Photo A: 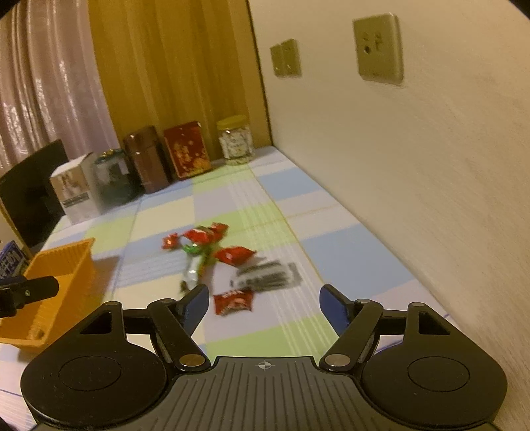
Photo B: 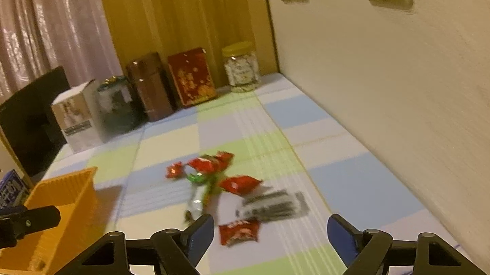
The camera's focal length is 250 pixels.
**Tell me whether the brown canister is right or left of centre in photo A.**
left

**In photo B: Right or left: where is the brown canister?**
left

